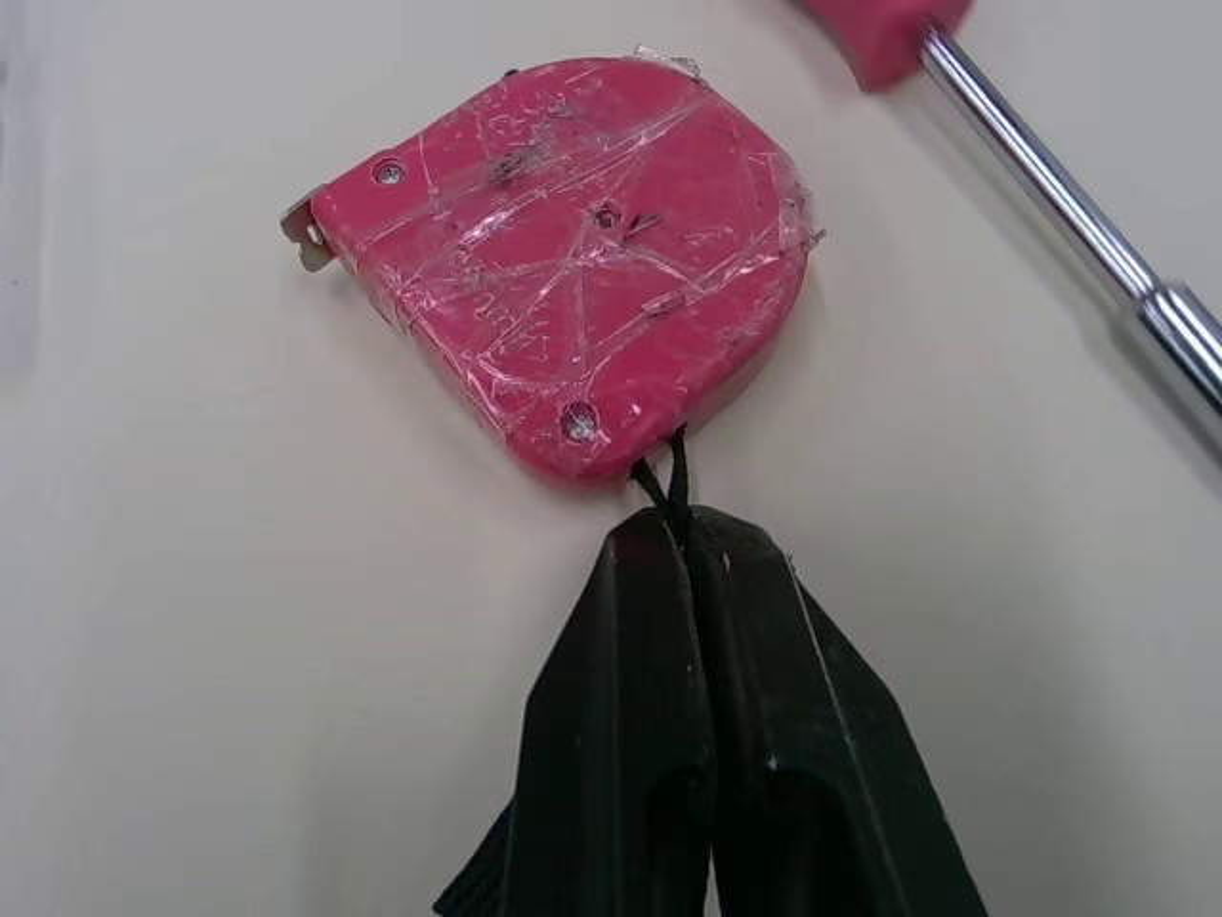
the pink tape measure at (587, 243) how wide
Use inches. 2.2 in wide.
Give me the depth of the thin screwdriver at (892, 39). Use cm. I'd estimate 12.0 cm.
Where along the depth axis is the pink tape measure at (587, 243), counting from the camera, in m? Estimated at 0.099 m.
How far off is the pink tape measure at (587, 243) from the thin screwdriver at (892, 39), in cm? Roughly 6.6 cm.
